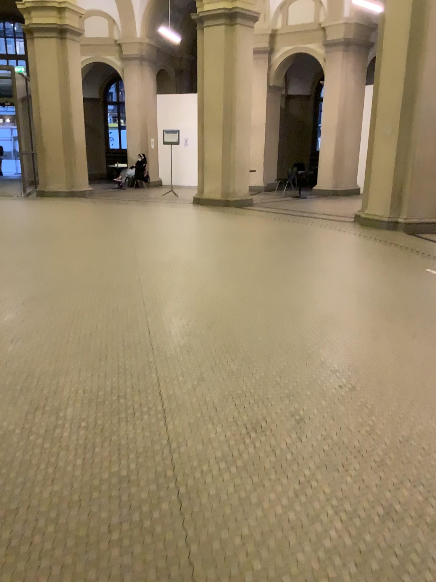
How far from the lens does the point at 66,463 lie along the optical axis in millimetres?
2154

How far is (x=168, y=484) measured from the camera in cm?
203

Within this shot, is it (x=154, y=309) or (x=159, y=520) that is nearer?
(x=159, y=520)

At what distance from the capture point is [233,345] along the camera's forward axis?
3.44 m

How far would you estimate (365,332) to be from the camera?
147 inches

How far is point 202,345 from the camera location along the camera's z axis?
3.44m

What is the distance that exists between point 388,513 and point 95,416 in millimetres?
1475

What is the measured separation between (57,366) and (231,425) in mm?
1287

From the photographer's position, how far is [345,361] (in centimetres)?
322

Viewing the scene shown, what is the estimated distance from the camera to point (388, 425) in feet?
8.18

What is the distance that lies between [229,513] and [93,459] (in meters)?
0.70

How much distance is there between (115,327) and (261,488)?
207 cm

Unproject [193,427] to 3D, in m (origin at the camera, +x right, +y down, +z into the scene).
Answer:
(-0.12, 0.72, 2.45)

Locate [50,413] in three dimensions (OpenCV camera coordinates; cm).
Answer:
(-88, 68, 255)

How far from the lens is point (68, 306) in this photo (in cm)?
418

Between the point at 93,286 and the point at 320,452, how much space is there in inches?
122

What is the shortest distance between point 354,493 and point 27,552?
1.27 metres

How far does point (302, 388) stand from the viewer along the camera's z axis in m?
2.85

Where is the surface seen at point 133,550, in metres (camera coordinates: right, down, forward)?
(-0.29, 0.93, 1.70)
